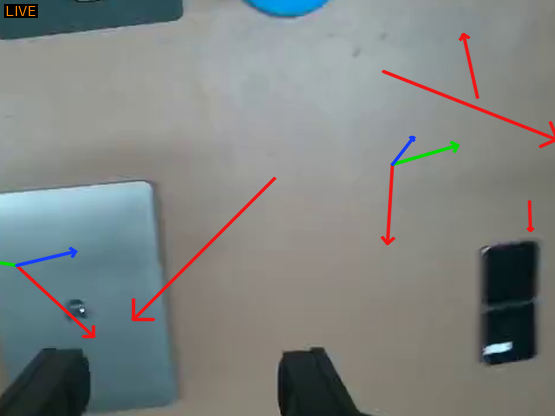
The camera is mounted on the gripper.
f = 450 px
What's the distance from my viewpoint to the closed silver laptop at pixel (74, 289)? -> The closed silver laptop at pixel (74, 289) sits about 55.0 centimetres away.
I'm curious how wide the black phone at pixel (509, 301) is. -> I'd estimate 7.2 centimetres.
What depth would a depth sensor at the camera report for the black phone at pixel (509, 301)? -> Close to 59.0 centimetres.
